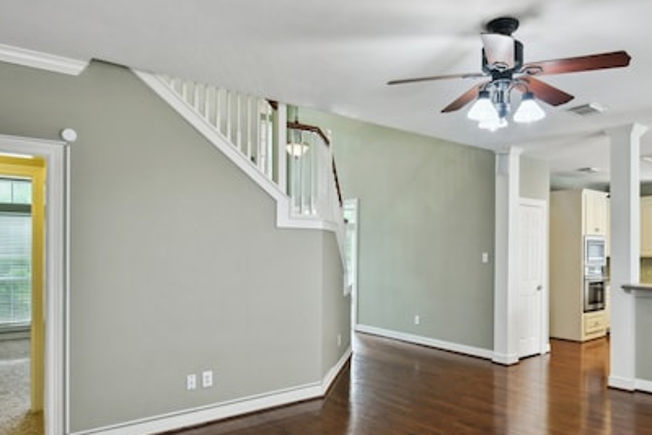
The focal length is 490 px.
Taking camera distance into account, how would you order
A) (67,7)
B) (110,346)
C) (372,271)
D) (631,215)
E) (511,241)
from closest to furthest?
(67,7)
(110,346)
(631,215)
(511,241)
(372,271)

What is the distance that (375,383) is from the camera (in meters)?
4.76

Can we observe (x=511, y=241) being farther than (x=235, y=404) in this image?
Yes

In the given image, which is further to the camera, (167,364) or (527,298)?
(527,298)

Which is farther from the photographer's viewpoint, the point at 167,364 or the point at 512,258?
the point at 512,258

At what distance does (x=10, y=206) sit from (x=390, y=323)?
229 inches

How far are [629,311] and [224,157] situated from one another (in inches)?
157

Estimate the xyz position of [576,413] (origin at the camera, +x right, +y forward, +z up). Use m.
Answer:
(2.08, 3.78, -1.62)

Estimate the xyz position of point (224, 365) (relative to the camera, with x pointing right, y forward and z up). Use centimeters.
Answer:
(-79, 389, -117)

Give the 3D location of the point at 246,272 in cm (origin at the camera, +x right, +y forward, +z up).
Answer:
(-62, 404, -46)

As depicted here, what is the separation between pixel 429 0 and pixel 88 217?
254 cm

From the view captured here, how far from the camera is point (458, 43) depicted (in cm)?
291

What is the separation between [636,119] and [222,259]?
3.86 meters

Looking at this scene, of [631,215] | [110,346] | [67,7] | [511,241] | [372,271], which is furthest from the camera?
[372,271]

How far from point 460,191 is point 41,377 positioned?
192 inches

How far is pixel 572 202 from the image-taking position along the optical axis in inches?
268

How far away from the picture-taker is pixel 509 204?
18.5 feet

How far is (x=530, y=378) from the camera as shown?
485cm

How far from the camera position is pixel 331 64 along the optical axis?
3365mm

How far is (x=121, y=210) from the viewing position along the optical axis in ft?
11.7

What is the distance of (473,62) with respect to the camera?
319cm

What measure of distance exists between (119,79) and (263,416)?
2.71 metres

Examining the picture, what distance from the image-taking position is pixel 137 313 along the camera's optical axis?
358 centimetres
